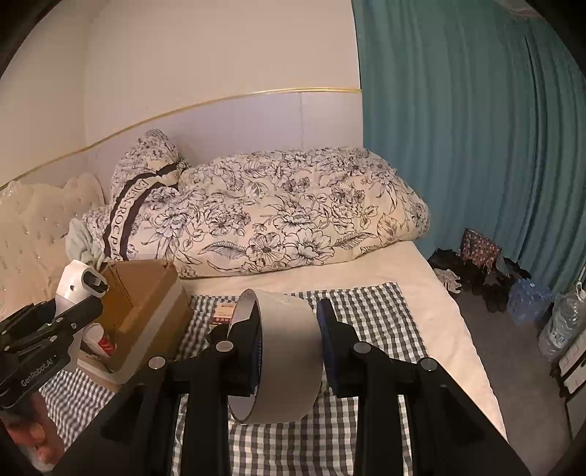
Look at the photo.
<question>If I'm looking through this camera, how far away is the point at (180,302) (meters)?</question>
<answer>approx. 0.443 m</answer>
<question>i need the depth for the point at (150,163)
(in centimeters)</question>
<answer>approx. 77.7 cm</answer>
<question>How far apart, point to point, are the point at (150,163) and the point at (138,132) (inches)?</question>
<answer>approx. 26.9 in</answer>
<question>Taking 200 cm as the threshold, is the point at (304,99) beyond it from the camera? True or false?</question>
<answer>false</answer>
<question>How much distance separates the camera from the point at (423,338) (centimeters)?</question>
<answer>approx. 36.6 cm</answer>
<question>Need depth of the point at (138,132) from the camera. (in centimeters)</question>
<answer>approx. 111.5 cm</answer>
